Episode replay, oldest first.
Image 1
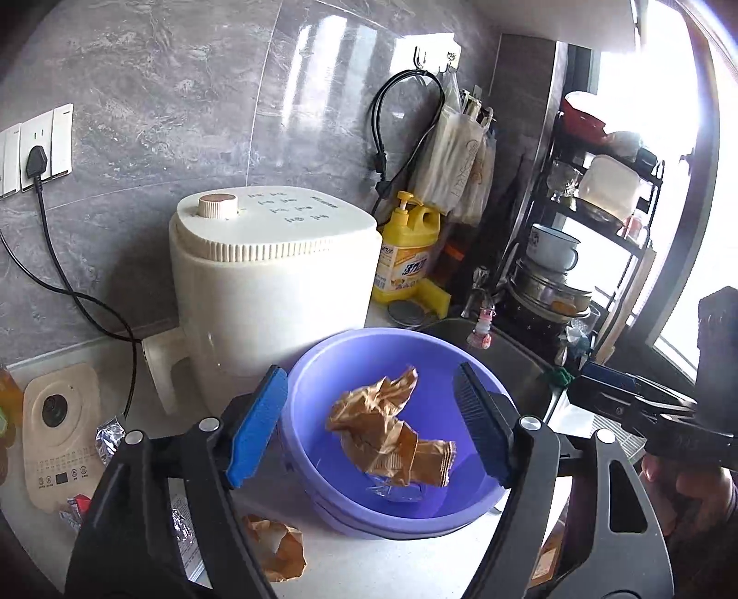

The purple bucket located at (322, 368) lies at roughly 241 millimeters from the camera.
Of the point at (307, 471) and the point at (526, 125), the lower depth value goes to the point at (307, 471).
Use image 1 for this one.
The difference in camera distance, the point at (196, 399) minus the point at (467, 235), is -365 millimeters.
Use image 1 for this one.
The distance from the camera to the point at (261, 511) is 225 millimeters.
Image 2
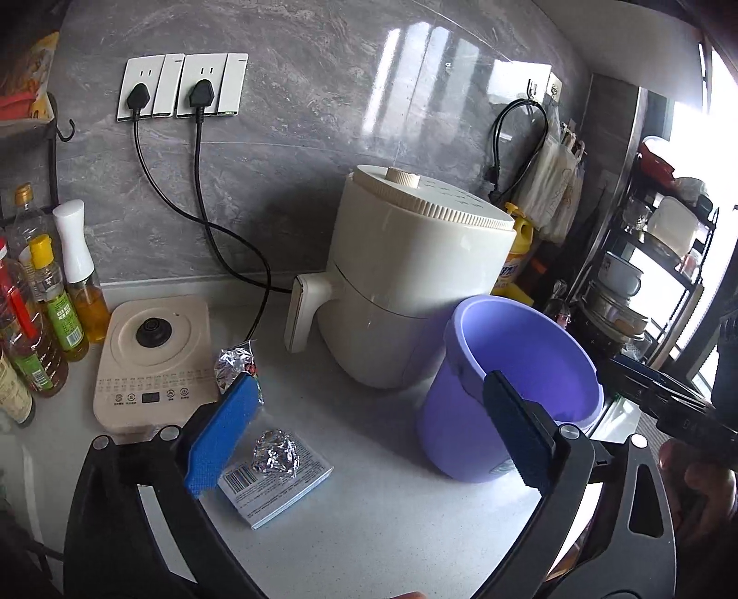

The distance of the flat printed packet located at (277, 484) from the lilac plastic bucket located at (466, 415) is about 190 millimeters.
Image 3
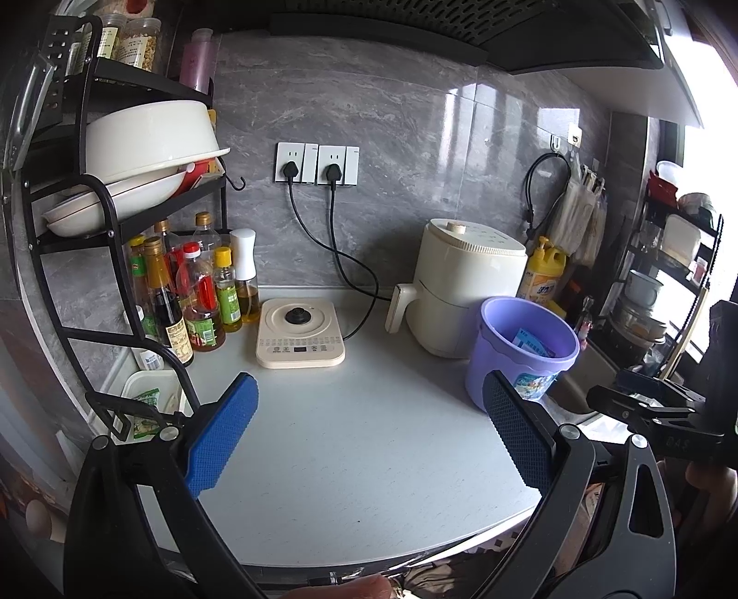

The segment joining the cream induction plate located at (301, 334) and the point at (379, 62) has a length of 609 millimeters.
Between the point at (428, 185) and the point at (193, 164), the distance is 503 millimeters.
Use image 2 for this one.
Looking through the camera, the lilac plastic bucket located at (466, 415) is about 230 millimeters away.
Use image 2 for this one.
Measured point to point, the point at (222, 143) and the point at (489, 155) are 498 millimeters apart.
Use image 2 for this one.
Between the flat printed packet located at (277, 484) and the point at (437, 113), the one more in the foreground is the flat printed packet located at (277, 484).
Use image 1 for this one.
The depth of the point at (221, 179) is 330 millimeters.
